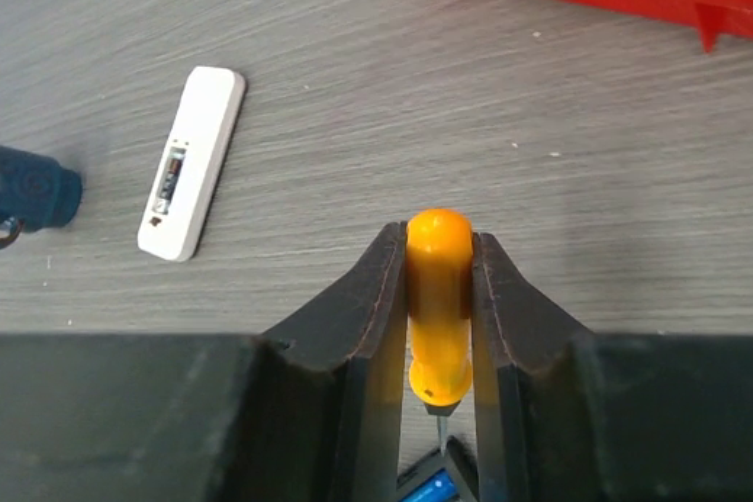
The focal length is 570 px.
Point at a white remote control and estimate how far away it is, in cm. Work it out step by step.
Position in the image: (211, 100)
Opposite edges: (161, 258), (221, 68)
Size in pixels = √((221 - 161)² + (258 - 68)²) = 199 px
Physical size ≈ 13.0 cm
Distance from the camera = focal length · physical size / size in pixels = 570 · 13.0 / 199 = 37.2 cm
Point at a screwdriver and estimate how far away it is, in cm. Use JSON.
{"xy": [440, 245], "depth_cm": 12.9}
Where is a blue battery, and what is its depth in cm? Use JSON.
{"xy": [437, 489], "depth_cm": 25.2}
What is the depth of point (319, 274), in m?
0.319
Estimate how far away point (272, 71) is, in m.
0.378
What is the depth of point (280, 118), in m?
0.363
